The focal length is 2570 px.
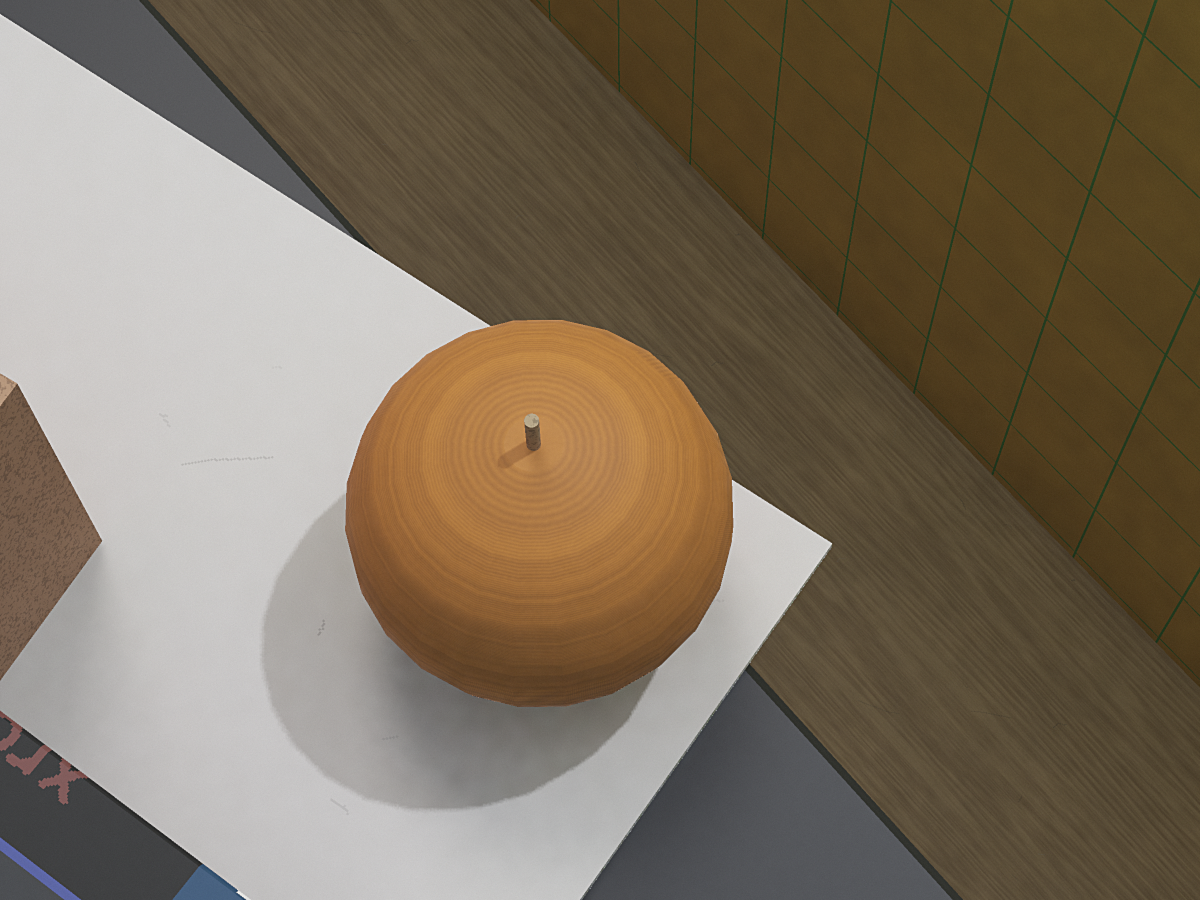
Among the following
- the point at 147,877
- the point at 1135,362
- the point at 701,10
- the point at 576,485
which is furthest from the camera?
the point at 701,10

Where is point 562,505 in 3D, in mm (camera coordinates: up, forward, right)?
(-9, 434, -6)

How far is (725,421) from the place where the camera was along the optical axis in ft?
4.113

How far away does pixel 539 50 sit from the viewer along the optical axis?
1.335 m

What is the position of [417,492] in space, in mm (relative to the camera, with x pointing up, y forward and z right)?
(-7, 439, -31)

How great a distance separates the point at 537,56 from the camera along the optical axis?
133.4 cm

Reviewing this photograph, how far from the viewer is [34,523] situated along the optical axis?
46.6 centimetres

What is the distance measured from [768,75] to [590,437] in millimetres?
740

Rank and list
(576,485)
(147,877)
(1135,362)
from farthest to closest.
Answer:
(1135,362) → (576,485) → (147,877)

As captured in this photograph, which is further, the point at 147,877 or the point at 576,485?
the point at 576,485

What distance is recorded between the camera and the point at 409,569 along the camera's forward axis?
0.441 metres

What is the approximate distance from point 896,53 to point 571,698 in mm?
629

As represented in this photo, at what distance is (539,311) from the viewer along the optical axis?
4.192 feet

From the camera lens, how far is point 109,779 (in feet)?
1.580

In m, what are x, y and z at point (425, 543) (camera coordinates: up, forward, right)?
(-0.016, 0.438, -0.030)

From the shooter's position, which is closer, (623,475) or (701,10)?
(623,475)

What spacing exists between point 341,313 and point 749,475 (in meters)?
0.736

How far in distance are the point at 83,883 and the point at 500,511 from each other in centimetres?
9.1

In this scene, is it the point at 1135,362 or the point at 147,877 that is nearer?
the point at 147,877

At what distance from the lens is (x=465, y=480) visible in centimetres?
43.6

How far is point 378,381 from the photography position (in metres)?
0.512

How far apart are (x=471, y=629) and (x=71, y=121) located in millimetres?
164

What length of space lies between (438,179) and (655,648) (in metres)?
0.878
